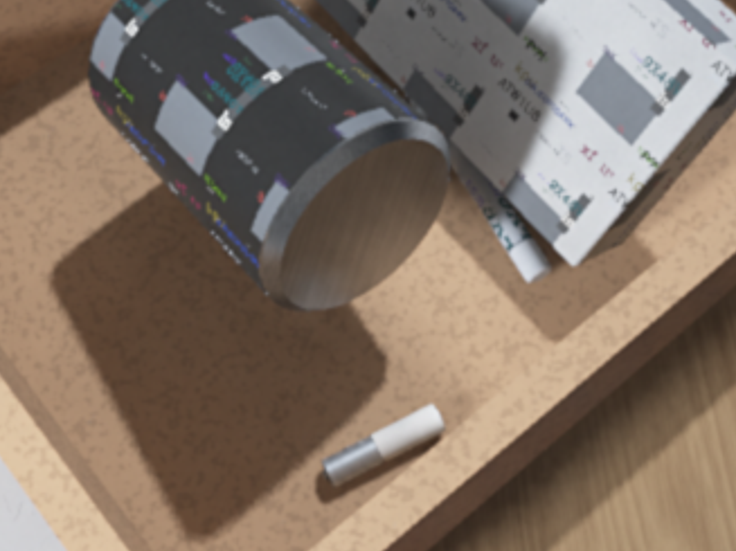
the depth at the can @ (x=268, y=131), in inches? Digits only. 13
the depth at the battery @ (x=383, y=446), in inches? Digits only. 16
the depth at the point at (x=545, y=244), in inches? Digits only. 17
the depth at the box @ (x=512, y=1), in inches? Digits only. 16
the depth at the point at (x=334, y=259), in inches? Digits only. 14
